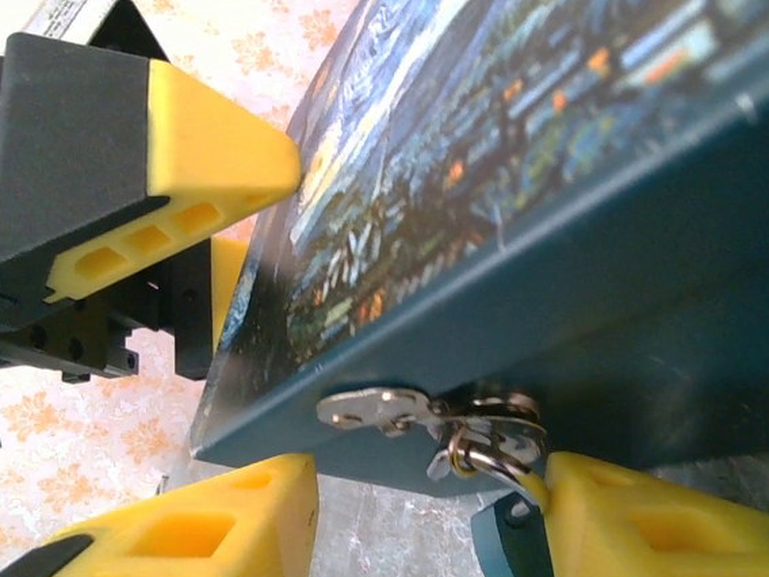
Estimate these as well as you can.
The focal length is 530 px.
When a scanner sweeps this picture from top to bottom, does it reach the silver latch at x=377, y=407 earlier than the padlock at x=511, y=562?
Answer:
yes
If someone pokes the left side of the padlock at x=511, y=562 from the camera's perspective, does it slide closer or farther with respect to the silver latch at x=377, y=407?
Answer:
farther
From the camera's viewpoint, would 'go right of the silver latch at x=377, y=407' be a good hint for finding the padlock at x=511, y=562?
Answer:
yes
